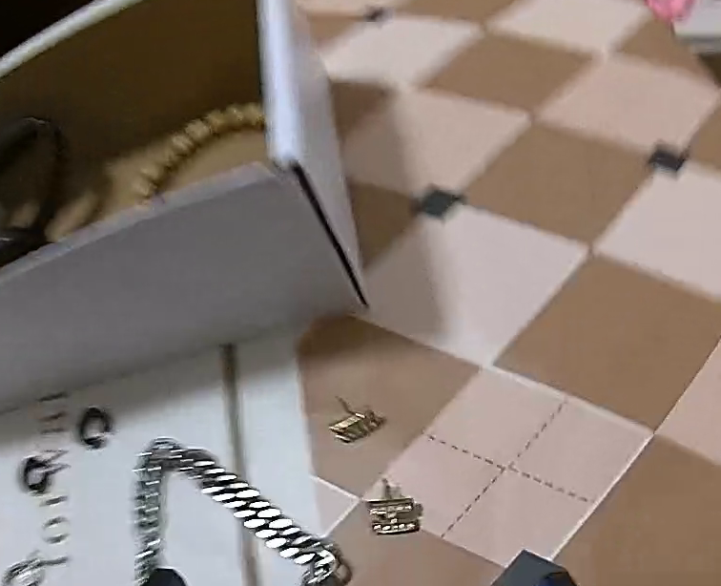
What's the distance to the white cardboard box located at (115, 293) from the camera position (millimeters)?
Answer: 150 mm
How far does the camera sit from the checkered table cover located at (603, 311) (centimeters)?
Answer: 16.4 cm
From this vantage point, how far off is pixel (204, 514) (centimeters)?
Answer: 16.3 cm
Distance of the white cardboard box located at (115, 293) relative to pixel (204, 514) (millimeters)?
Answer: 71 mm
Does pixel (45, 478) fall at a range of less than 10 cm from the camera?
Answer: No
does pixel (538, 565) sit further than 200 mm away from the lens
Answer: No
